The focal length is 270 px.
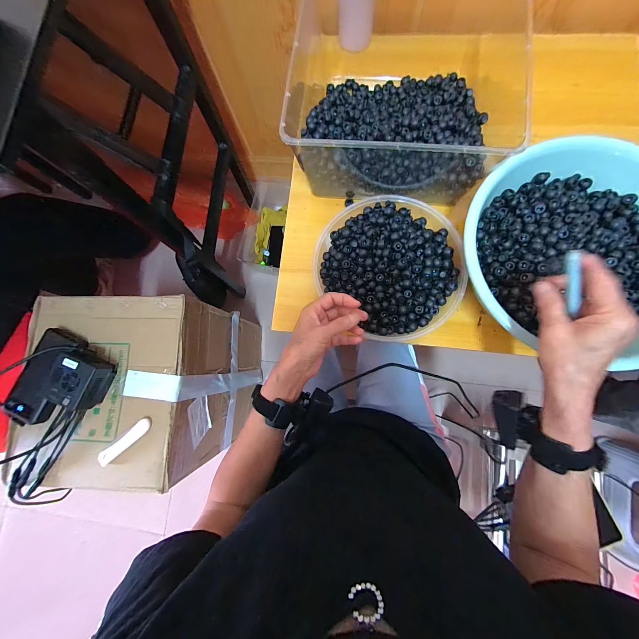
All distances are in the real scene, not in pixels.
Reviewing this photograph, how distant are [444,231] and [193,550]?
0.49 meters

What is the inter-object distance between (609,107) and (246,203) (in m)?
0.94

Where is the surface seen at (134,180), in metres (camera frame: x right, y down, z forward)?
(-0.298, -0.224, 0.435)

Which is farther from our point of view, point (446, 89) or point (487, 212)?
point (446, 89)

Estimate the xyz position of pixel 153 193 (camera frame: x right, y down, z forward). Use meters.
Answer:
(-0.298, -0.226, 0.483)

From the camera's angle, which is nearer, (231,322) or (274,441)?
(274,441)

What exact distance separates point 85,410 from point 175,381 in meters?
0.15

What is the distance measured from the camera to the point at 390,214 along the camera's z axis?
0.42m

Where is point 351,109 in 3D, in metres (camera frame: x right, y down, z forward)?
(0.055, -0.358, 0.458)

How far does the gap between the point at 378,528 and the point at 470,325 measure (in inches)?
12.07

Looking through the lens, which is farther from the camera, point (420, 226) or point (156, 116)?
point (156, 116)

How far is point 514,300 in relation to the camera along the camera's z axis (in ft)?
1.21

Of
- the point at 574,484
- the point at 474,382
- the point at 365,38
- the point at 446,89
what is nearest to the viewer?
the point at 574,484

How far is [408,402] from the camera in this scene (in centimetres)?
48.5

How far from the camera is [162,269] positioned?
999mm

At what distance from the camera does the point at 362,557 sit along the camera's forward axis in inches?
10.75

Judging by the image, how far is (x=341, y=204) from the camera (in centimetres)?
47.1

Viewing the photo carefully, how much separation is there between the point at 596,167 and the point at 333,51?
500 millimetres

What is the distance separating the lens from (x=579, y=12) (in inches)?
18.74

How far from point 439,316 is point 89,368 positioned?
55.2 cm

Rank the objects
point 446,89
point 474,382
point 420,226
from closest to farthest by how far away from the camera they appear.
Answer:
point 420,226
point 446,89
point 474,382

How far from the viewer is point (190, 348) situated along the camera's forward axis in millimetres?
504

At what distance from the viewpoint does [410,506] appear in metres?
0.29
